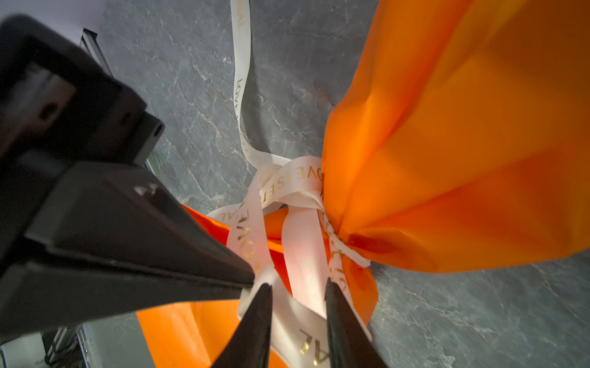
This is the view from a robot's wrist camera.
depth order the surface at (166, 354) vs the ribbon located at (303, 242) - farther = The surface at (166, 354)
depth order the surface at (230, 63) vs the surface at (157, 73) - farther = The surface at (157, 73)
depth order the surface at (254, 46) vs the surface at (264, 335) - farther = The surface at (254, 46)
depth order the surface at (525, 245) vs the surface at (380, 244) - farther = The surface at (380, 244)
